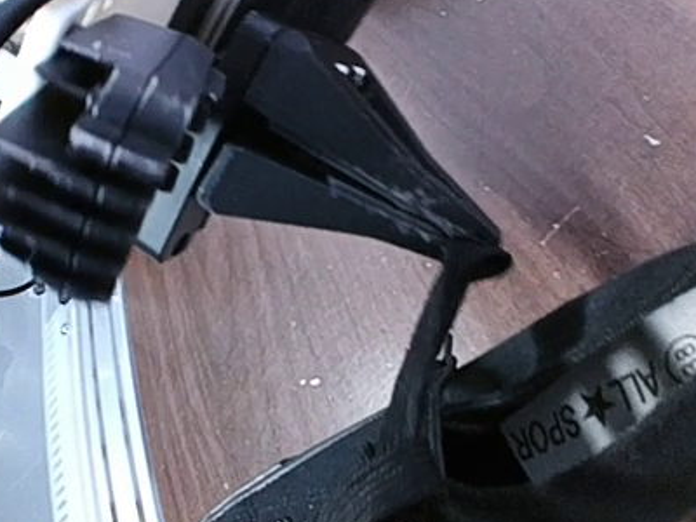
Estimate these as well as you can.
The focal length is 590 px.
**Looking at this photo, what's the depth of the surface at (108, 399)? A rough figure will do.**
14 inches.

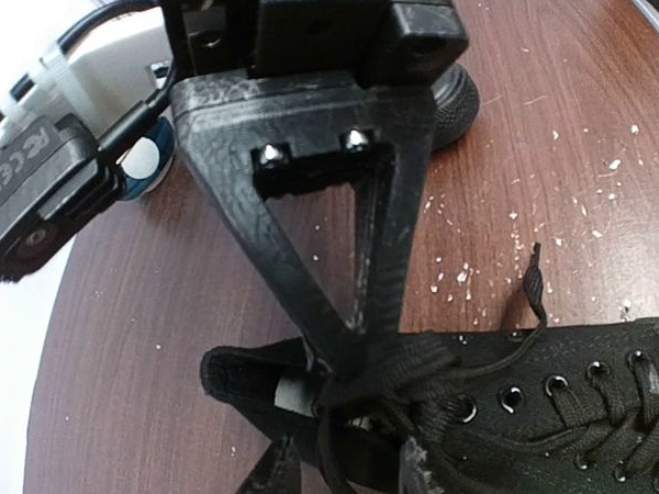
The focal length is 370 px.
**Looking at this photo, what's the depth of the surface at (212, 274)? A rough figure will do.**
11 inches.

